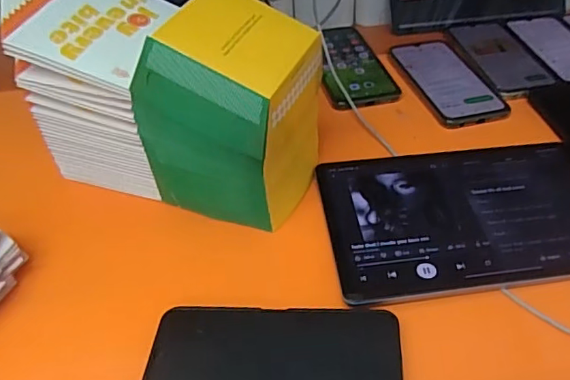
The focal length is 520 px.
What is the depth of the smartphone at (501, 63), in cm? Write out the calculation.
Edges: (448, 30), (555, 81)
True size across the line of sight ≈ 14.5 cm
Size in the image = √((555 - 448)² + (81 - 30)²) = 119 px
Distance = focal length × true size / size in the image = 520 × 14.5 / 119 = 63.4 cm
